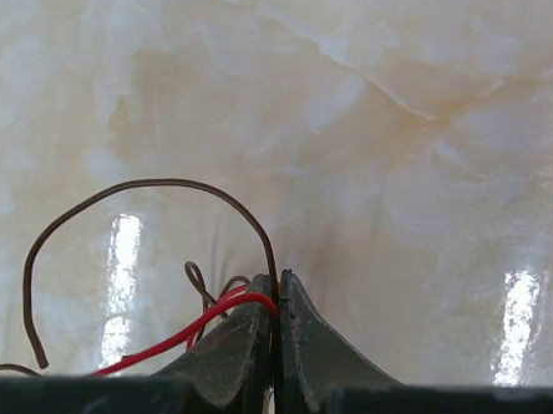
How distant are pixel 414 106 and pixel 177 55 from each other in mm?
88

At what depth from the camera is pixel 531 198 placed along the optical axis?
16.0 centimetres

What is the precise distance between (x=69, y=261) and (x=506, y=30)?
0.586 ft

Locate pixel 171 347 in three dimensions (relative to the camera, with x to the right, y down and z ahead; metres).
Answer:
(-0.039, 0.052, 0.180)

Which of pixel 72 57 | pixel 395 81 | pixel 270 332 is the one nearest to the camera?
pixel 270 332

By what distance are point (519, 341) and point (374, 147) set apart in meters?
0.082

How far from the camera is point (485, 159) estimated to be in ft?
0.535

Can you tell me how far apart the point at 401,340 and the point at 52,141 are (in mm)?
150

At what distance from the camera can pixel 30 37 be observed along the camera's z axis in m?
0.193

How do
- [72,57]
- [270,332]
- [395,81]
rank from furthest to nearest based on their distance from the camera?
1. [72,57]
2. [395,81]
3. [270,332]

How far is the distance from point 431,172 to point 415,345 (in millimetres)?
60

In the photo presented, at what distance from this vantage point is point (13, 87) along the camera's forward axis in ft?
0.636

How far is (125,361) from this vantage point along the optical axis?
185mm

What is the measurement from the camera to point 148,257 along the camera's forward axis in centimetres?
18.4

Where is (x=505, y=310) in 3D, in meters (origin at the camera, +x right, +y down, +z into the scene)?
(0.077, 0.035, 0.161)

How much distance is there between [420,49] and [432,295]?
85mm

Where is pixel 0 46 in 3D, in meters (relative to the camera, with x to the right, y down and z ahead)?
(-0.109, -0.063, 0.195)

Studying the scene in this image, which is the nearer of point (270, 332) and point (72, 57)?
point (270, 332)

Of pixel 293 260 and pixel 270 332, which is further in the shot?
pixel 293 260

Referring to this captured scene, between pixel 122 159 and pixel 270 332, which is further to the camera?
pixel 122 159

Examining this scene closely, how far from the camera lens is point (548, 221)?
0.522ft

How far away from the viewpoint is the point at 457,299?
16.4 cm

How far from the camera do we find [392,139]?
0.552ft
